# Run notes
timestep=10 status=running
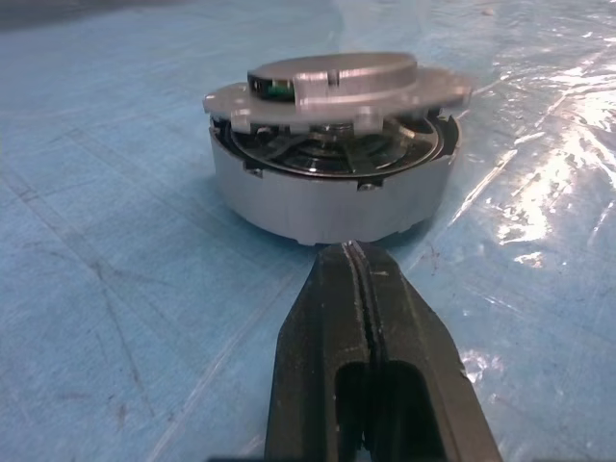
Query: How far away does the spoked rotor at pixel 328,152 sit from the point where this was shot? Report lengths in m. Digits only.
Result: 0.124
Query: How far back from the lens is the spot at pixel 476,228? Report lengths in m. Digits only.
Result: 0.149
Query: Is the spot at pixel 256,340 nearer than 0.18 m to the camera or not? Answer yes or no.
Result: yes
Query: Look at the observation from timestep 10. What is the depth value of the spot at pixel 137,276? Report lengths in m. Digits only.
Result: 0.125
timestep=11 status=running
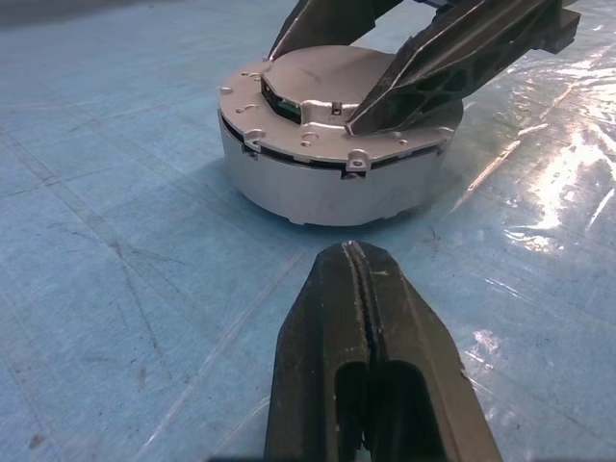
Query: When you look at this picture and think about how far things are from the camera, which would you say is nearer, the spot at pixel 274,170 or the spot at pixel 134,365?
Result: spot at pixel 134,365
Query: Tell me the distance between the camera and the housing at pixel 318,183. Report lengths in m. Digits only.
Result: 0.124
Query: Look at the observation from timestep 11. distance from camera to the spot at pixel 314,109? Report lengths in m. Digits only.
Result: 0.128
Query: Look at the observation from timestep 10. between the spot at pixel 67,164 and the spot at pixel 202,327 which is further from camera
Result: spot at pixel 67,164
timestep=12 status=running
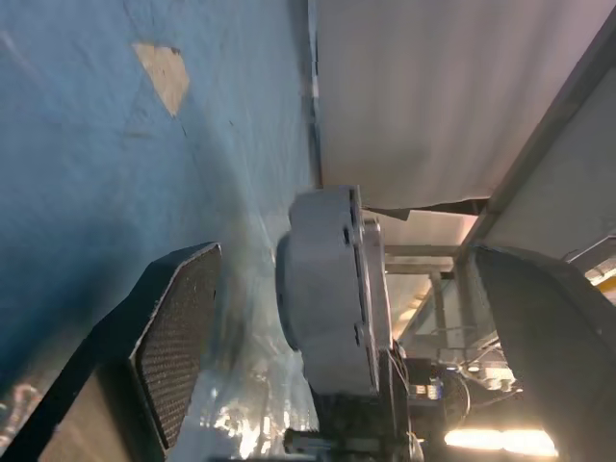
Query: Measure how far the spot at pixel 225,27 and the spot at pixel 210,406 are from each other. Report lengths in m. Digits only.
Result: 0.182
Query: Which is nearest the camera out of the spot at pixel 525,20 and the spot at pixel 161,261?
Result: spot at pixel 161,261
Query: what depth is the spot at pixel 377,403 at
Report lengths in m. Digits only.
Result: 0.167
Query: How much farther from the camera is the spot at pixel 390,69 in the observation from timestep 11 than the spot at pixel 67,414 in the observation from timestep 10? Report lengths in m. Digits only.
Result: 0.026
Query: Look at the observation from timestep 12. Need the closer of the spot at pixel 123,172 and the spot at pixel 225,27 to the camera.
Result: spot at pixel 123,172
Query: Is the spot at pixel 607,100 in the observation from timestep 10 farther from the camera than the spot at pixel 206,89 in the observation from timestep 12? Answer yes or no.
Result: yes
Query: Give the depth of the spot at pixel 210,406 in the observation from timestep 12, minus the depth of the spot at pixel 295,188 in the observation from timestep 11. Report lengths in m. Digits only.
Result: 0.034
